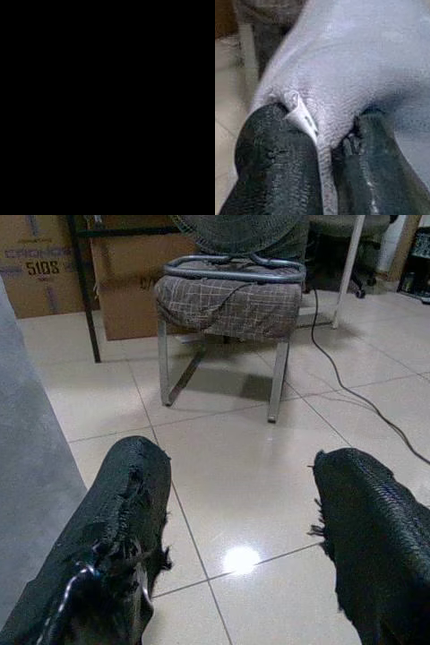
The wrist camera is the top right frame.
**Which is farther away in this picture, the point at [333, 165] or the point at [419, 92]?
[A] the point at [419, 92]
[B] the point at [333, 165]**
[A] the point at [419, 92]

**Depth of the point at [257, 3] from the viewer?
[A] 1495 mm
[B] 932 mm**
[B] 932 mm

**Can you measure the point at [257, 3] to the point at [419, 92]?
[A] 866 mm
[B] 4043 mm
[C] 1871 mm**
[A] 866 mm

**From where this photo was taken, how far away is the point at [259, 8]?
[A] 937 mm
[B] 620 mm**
[A] 937 mm

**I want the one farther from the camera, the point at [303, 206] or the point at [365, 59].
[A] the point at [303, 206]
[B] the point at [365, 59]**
[B] the point at [365, 59]

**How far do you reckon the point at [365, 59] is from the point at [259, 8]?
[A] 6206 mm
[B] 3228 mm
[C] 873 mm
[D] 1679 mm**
[C] 873 mm

